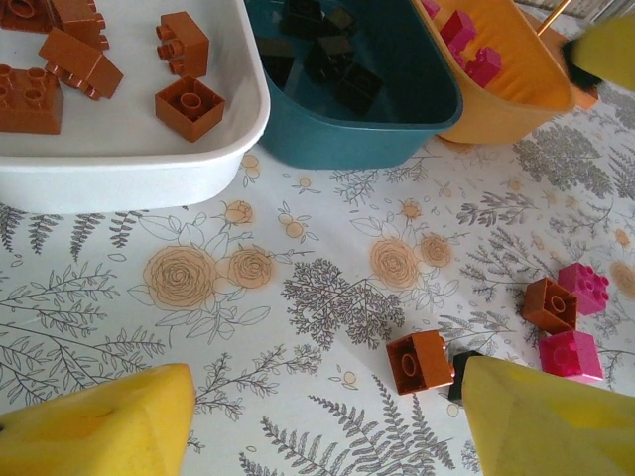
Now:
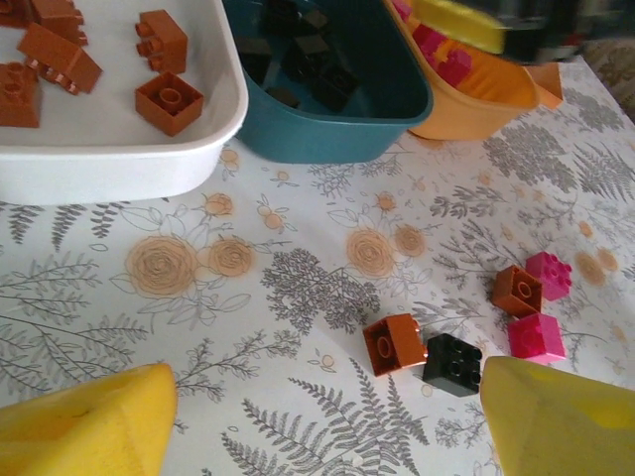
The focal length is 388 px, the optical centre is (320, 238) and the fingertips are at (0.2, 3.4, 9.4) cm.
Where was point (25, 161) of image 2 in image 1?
[46, 171]
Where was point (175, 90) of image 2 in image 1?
[195, 95]
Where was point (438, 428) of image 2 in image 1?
[464, 451]
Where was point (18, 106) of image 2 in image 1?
[38, 113]
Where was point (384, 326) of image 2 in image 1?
[408, 342]
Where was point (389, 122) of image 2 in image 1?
[416, 127]
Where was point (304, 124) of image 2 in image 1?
[327, 129]
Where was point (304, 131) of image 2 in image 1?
[326, 136]
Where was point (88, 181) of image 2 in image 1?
[108, 191]
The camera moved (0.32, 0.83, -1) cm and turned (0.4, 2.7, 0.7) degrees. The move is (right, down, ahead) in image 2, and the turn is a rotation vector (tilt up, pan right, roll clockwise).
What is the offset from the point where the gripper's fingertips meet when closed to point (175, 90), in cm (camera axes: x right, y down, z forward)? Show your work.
Same point in image 1: (195, 95)
Lens distortion: small
Without the rotation = (195, 95) rotated by (-0.4, -2.7, -0.7) degrees = (173, 97)
Parallax in y = 97 - 90 = 7 px, too small to triangulate
Estimated depth ~ 26.0 cm
Right of the camera ~ -9.9 cm
Down from the camera ~ -10.0 cm
From the fingertips = (right, down, depth) - fingertips = (-9.9, -10.0, 26.0) - (0.2, 3.4, 9.4) = (-10.1, -13.4, 16.6) cm
Between the fingers? no
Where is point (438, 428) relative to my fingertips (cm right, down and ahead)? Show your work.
Same point in image 1: (464, 451)
Lens distortion: small
Without the rotation = (464, 451) rotated by (-0.4, -2.7, -0.7) degrees = (447, 449)
Parallax in y = 449 - 428 = 21 px
Pixels from centre = 449 - 238 = 211 px
Depth = (focal length * move down - pixels from centre * move ahead) / parallax = (388 * 0.83 - 211 * (-1)) / 21 = (322.04 - (-211)) / 21 = 533.04 / 21 = 25.4 cm
Right of the camera ~ 7.8 cm
Down from the camera ~ 12.6 cm
From the fingertips = (right, down, depth) - fingertips = (7.8, 12.6, 25.4) - (0.2, 3.4, 9.4) = (7.6, 9.2, 16.0) cm
Between the fingers? no
